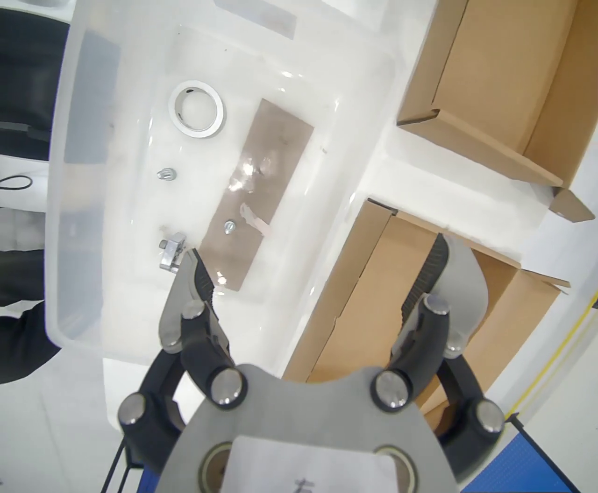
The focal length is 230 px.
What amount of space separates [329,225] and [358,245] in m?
0.045

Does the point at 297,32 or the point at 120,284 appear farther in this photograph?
the point at 120,284

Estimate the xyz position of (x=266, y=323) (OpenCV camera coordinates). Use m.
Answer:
(-0.055, 0.121, 0.313)

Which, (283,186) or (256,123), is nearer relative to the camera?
(256,123)

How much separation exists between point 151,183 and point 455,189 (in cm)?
36.8

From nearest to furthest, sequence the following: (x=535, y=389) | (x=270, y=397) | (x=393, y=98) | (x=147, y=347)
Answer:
1. (x=270, y=397)
2. (x=393, y=98)
3. (x=147, y=347)
4. (x=535, y=389)

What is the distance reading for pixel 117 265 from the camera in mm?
243

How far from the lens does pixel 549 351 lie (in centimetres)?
190.1

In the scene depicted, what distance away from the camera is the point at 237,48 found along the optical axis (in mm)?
197

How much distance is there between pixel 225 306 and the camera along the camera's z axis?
0.290 metres

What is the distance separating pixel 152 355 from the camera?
293 millimetres

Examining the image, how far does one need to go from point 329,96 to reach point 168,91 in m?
0.157

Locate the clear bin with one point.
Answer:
(74, 281)

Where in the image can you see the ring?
(196,109)

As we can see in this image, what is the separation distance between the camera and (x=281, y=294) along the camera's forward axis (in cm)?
30.1

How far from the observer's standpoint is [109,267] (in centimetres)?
24.1

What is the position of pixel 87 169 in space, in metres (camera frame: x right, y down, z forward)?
(-0.216, -0.067, 0.203)

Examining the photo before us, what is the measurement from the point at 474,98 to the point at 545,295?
394mm

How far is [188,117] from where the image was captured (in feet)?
0.687
